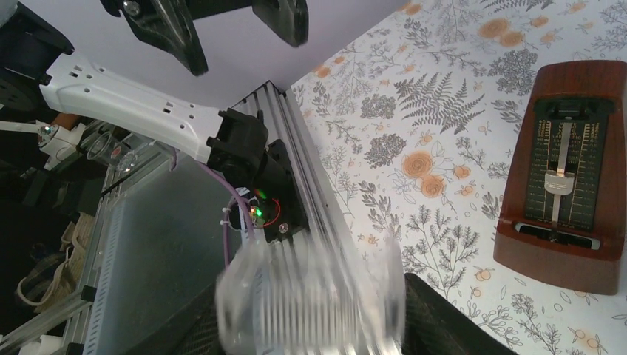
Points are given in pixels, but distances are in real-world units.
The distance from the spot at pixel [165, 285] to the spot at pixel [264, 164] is 0.293 m.
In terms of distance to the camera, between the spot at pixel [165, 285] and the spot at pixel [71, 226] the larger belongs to the spot at pixel [71, 226].
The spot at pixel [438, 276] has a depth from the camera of 0.340 m.
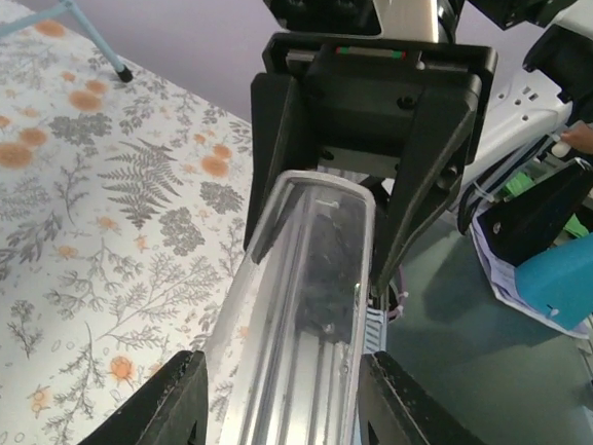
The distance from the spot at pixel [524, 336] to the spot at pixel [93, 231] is 0.646 m.
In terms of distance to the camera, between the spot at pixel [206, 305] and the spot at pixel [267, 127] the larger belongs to the spot at pixel [206, 305].
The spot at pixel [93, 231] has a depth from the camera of 0.465 m.
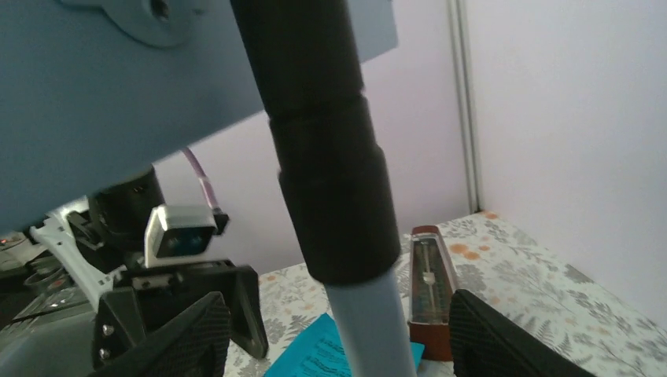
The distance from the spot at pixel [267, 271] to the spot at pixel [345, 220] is 0.894 m.
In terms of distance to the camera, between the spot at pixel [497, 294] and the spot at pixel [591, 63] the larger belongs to the spot at pixel [497, 294].
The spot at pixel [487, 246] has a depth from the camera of 0.744 m.
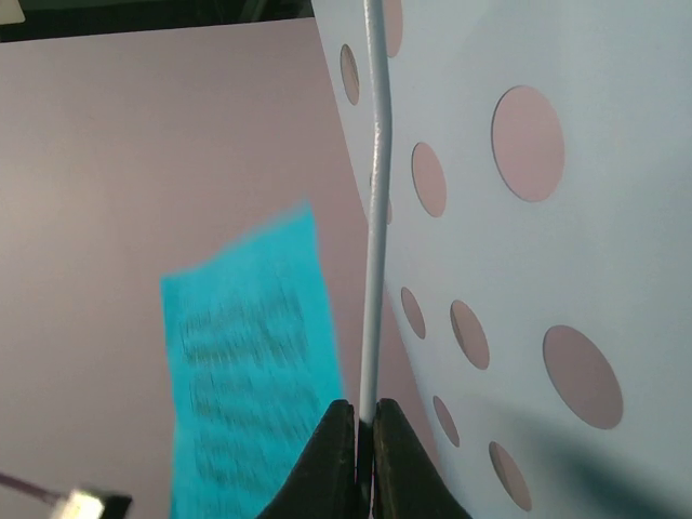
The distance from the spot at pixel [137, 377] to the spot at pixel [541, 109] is 0.635 m.
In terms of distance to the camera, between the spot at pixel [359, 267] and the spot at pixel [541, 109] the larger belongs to the spot at pixel [359, 267].
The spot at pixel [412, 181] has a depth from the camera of 0.130 m.
